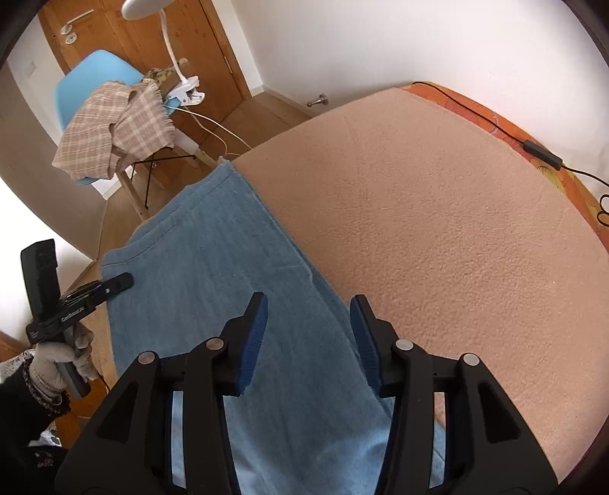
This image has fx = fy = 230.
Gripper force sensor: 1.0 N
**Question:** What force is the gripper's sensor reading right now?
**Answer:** 1.0 N

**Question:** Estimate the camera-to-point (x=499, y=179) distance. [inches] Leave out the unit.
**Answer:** 7.3

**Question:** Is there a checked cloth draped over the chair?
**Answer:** Yes, a checked cloth is hanging over the chair.

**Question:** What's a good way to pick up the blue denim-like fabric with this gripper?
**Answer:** Pinch a loose edge or fold between the fingers and lift slowly so it doesn't slip or drag other things along.

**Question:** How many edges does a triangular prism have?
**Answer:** A triangular prism has nine edges.

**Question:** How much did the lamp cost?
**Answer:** I can't tell what the lamp cost from a photo.

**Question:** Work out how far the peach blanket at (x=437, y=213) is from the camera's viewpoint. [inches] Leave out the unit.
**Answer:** 7.3

